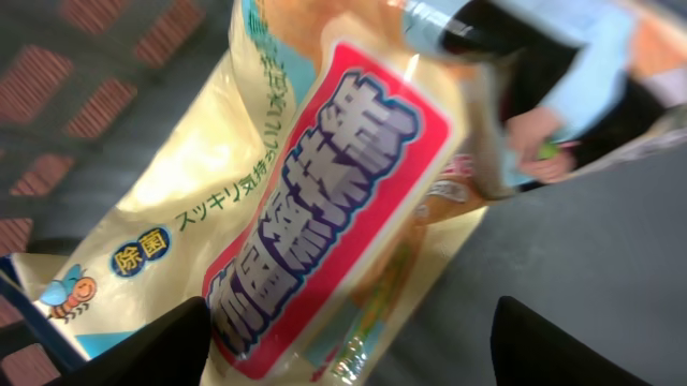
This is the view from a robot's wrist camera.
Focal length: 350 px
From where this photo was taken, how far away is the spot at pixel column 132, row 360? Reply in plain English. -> Seen from the camera, the spot at pixel column 132, row 360 lies at a depth of 6.2 cm.
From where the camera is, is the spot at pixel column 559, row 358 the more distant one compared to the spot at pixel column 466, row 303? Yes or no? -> No.
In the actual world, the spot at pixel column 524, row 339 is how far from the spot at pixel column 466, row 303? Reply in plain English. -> The vector from the spot at pixel column 524, row 339 to the spot at pixel column 466, row 303 has a length of 5.5 cm.
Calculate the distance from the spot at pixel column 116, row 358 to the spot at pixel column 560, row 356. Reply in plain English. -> The Euclidean distance from the spot at pixel column 116, row 358 to the spot at pixel column 560, row 356 measures 8.2 cm.
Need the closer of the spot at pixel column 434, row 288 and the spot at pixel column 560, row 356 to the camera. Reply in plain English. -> Of the two, the spot at pixel column 434, row 288 and the spot at pixel column 560, row 356, the one nearest the camera is the spot at pixel column 560, row 356.
